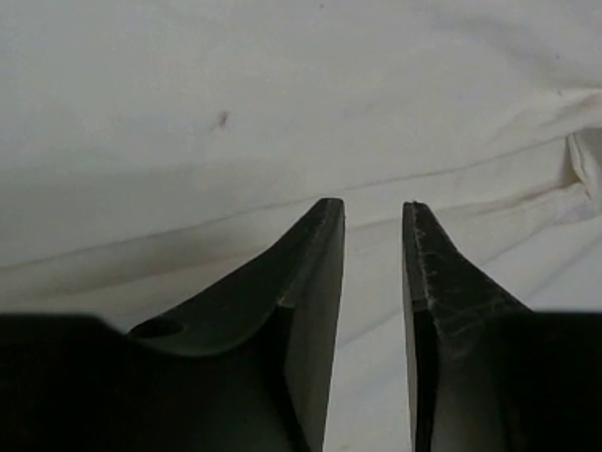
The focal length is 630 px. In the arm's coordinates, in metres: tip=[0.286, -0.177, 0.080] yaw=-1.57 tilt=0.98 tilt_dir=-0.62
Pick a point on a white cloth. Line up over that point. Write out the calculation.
White cloth: pixel (190, 3)
Going straight down, the gripper lands at: (240, 175)
Error right in the image: about -0.015 m
Error up in the image: about 0.053 m
Image right, in the arm's axes = (cos(yaw), sin(yaw)) = (cos(-1.57), sin(-1.57)) = (0.001, -1.000)
Image up, in the arm's axes = (-sin(yaw), cos(yaw)) = (1.000, 0.001)
Move = error right * image right + error up * image up = -0.015 * (0.001, -1.000) + 0.053 * (1.000, 0.001) = (0.053, 0.015) m
New position = tip + move = (0.286, -0.177) + (0.053, 0.015) = (0.339, -0.162) m
Length of the move = sqrt(0.053^2 + 0.015^2) = 0.055 m
Lined up before moving (within 0.02 m)? 0.055 >= 0.02, so no
